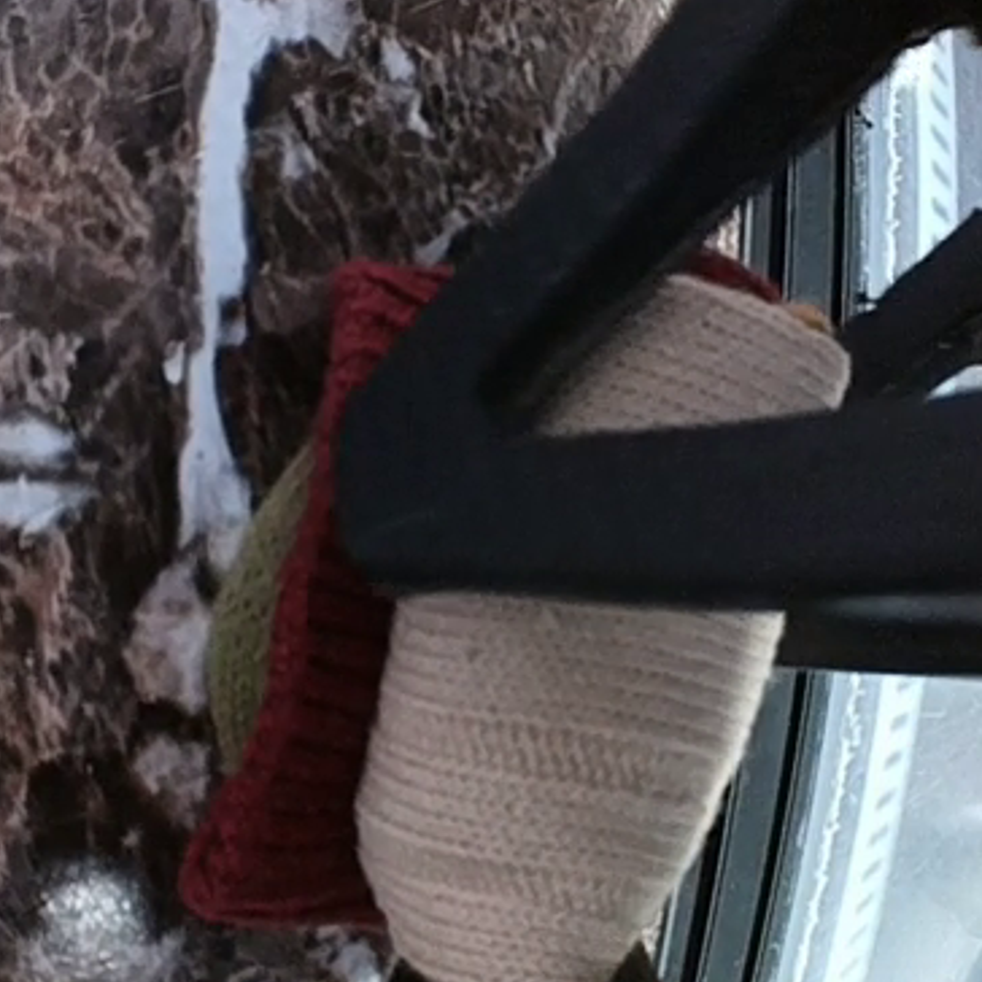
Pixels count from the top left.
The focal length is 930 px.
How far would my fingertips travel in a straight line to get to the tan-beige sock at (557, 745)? About 0.034 m
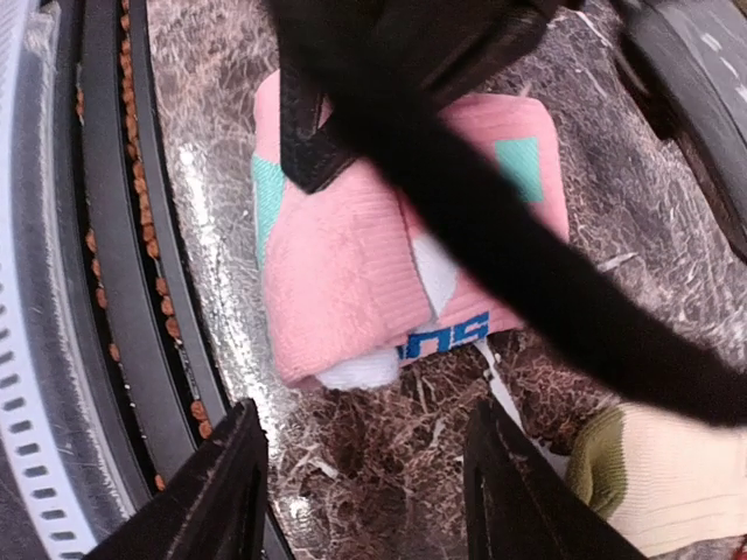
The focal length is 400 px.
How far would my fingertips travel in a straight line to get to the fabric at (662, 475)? About 0.156 m
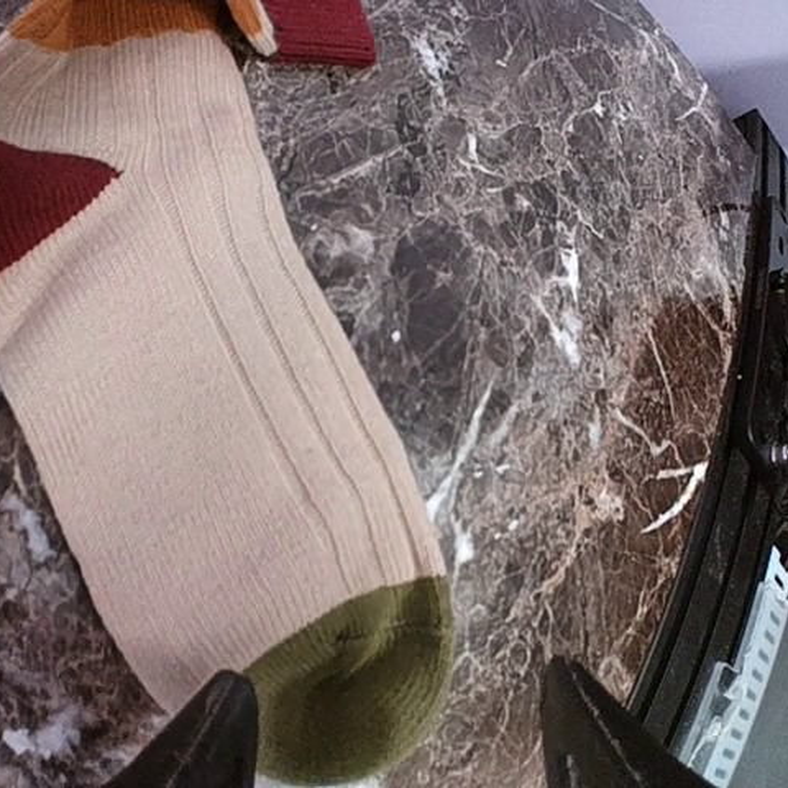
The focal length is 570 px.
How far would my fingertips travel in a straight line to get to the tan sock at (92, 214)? About 0.115 m
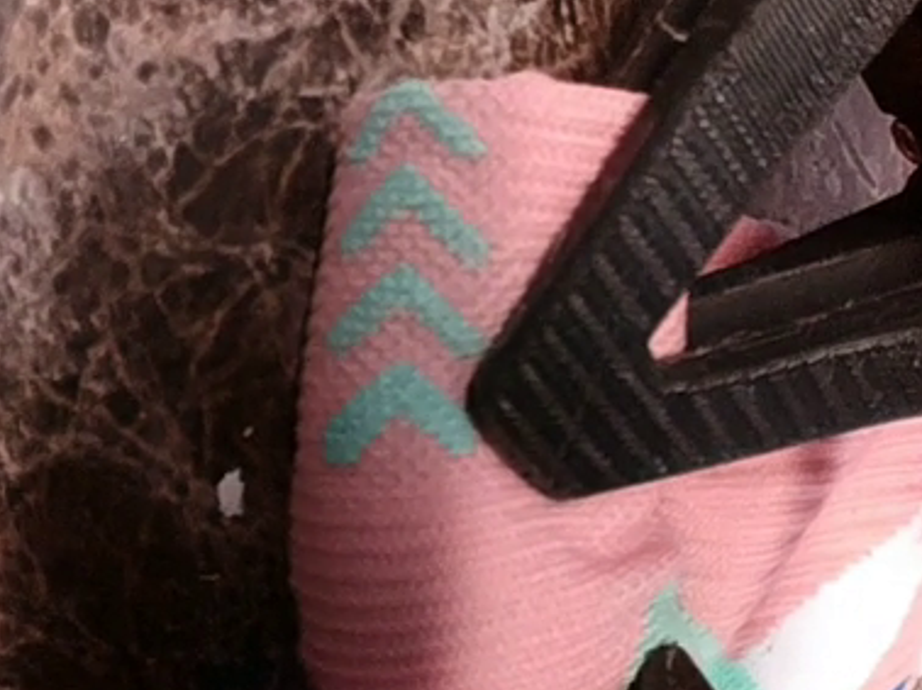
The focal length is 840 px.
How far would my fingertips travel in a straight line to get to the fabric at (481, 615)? About 0.013 m
